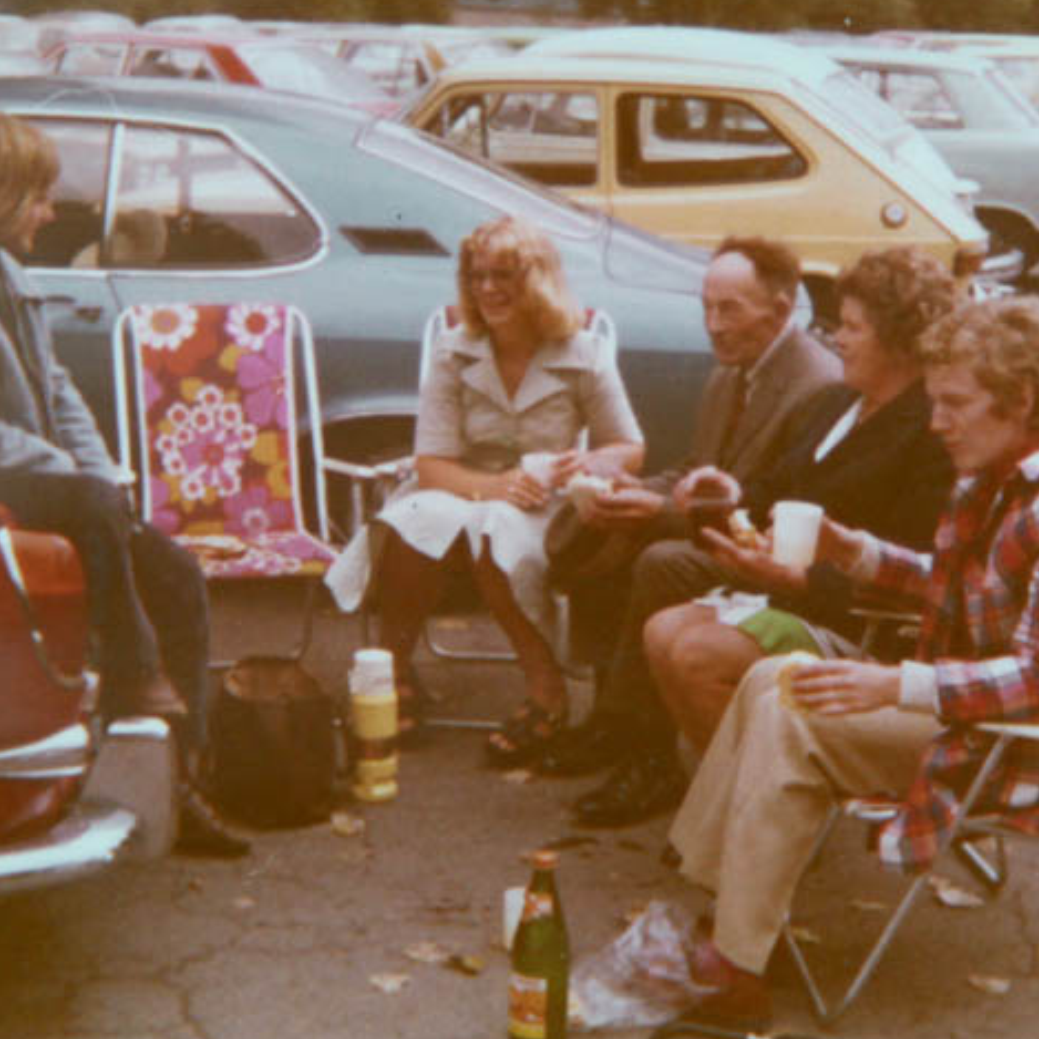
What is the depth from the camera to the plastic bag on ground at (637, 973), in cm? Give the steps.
Edge pixels: (571, 1025), (694, 921)
True span across the line of sight ≈ 32.5 cm
Span in the image = sqrt((694 - 571)^2 + (1025 - 921)^2) = 161 px
Focal length ≈ 2050 px
Depth = focal length * true span / span in the image = 2050 * 32.5 / 161 = 413.8 cm
